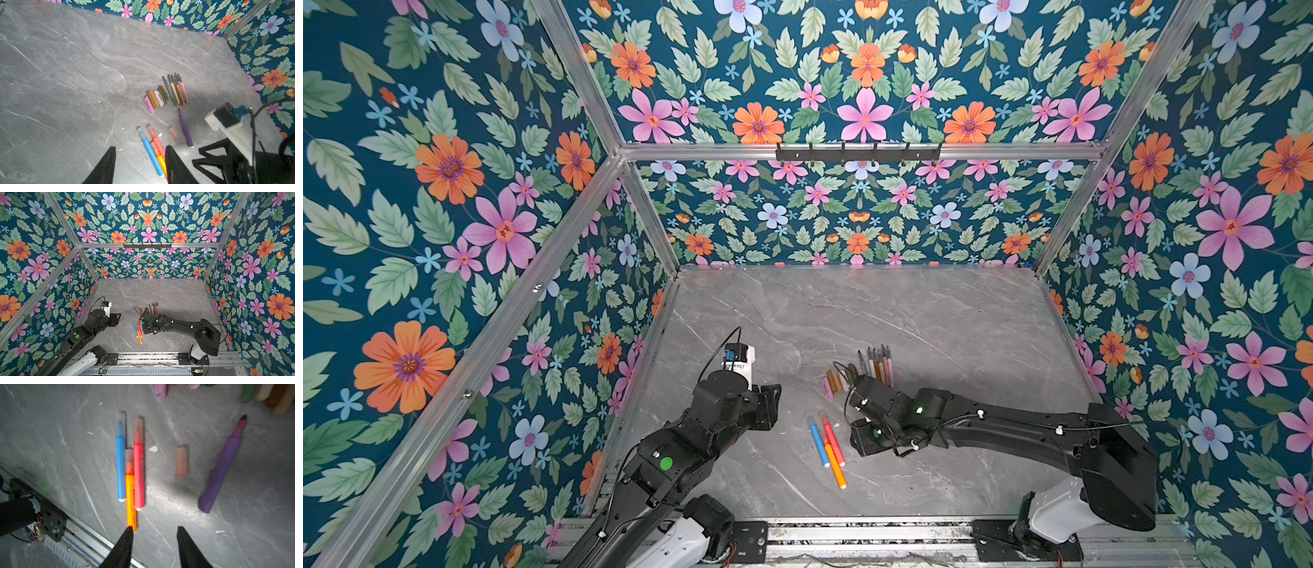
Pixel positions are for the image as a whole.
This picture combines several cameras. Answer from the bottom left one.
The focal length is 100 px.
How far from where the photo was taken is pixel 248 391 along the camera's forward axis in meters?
0.113

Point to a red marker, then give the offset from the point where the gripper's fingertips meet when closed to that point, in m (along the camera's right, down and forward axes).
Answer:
[138, 473], offset (-0.022, -0.049, 0.064)

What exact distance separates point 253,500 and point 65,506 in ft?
1.143

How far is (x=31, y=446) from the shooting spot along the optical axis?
0.806ft

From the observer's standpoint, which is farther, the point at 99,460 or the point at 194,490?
the point at 99,460

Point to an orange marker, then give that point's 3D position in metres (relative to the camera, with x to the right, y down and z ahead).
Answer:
(131, 498), at (-0.037, 0.040, 0.168)

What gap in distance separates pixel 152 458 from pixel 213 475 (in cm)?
8.8

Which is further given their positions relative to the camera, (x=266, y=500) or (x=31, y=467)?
(x=31, y=467)

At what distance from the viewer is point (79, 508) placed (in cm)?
22.4

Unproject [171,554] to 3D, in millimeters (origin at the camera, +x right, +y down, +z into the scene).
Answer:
(29, 129, 174)

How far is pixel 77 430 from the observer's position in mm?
199

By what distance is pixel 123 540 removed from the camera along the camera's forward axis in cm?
7.3

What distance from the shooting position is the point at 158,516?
0.172 meters

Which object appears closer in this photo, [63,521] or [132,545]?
[132,545]

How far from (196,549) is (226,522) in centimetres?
10.6

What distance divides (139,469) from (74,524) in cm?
21.1

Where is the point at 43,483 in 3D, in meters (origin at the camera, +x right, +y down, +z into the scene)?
(-0.267, 0.024, 0.249)

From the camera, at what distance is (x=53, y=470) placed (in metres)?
0.234

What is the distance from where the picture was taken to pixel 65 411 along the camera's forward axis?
0.663 feet

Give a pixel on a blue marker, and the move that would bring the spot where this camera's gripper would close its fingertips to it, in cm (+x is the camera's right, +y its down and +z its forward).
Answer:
(120, 466), offset (-5.2, -5.9, 7.1)
